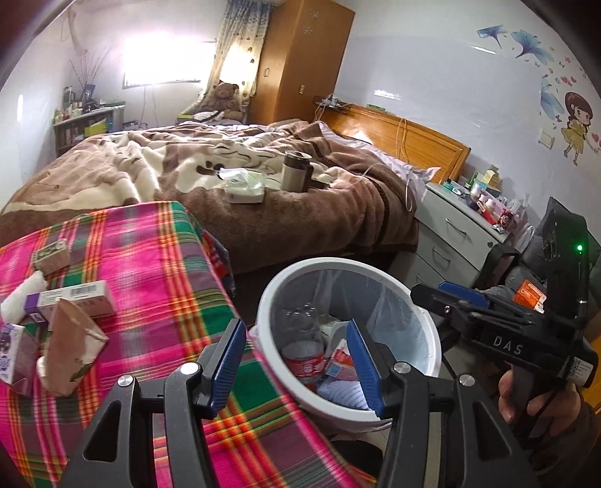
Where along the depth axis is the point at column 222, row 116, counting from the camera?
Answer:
~188.1 cm.
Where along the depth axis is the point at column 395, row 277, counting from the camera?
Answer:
~102.3 cm.
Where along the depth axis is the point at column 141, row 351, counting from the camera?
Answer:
~17.2 cm.
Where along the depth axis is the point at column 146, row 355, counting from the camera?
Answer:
~17.1 cm.
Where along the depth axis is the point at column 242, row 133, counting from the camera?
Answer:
~127.9 cm.
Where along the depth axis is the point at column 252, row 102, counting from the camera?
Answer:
~203.5 cm.
